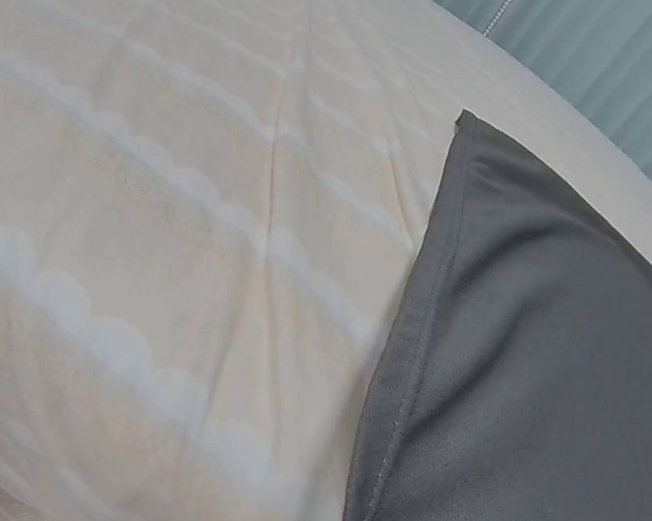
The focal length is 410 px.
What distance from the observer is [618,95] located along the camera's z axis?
1.318 meters

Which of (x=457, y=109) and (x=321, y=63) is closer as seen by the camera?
(x=321, y=63)

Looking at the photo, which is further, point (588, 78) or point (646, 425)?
point (588, 78)

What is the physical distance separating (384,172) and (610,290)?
0.191 metres

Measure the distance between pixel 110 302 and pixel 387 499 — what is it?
0.375 feet

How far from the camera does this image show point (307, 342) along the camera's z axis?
152 mm

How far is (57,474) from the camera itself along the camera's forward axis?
0.138m

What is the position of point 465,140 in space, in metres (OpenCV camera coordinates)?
(0.115, -0.103, 0.342)

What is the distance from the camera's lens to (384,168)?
0.269m

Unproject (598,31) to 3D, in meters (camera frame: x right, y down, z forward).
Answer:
(0.930, -0.850, 1.252)

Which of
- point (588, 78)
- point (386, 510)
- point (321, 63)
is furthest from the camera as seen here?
point (588, 78)

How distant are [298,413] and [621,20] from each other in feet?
5.696

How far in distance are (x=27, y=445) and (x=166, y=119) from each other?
0.548ft

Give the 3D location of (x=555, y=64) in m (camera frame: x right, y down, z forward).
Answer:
(0.815, -0.745, 1.370)

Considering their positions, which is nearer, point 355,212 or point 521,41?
point 355,212

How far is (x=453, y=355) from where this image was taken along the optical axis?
16.6cm

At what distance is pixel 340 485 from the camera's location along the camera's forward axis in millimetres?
124

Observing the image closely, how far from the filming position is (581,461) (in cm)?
15.7

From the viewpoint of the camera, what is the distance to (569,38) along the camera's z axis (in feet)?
4.296

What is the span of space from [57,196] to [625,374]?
0.314 meters

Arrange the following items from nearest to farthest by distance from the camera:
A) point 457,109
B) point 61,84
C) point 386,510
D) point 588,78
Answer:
point 386,510 < point 61,84 < point 457,109 < point 588,78

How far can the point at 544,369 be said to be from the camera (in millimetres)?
189

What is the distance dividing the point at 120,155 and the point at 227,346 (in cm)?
10.3
